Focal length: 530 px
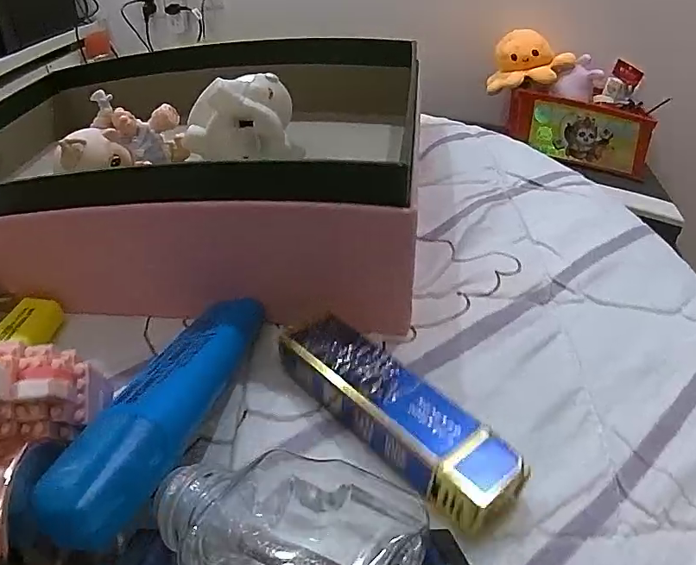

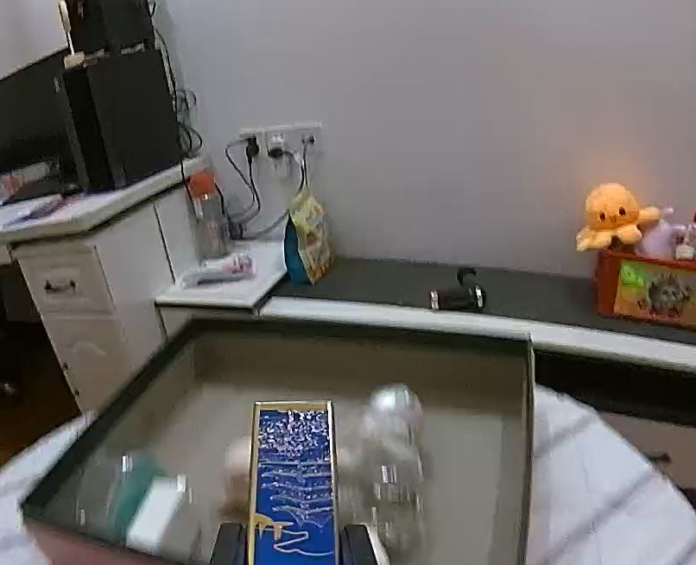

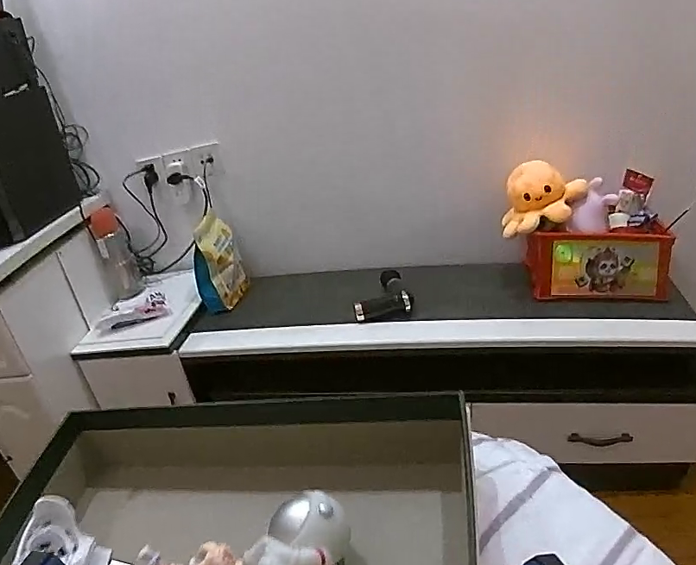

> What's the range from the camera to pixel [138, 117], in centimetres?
128.5
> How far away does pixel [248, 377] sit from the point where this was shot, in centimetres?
114.8
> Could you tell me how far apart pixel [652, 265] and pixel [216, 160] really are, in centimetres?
105.1
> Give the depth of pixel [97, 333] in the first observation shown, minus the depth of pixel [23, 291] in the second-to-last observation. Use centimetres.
-183.5
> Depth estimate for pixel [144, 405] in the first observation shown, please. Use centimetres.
11.0
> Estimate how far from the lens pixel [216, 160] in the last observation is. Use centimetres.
131.5
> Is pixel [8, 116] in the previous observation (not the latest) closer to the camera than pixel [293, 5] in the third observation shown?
No.
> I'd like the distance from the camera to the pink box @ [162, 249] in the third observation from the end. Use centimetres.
16.5
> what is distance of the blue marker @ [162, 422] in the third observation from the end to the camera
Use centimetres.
10.9
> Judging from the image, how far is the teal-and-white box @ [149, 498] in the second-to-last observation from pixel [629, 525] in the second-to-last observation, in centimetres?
28.4
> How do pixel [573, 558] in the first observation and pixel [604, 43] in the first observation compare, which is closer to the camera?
pixel [573, 558] in the first observation
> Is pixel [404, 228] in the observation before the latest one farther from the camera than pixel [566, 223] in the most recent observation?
Yes.
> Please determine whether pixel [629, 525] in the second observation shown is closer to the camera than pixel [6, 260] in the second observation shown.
Yes.
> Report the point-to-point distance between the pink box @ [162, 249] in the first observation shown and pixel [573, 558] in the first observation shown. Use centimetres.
14.9
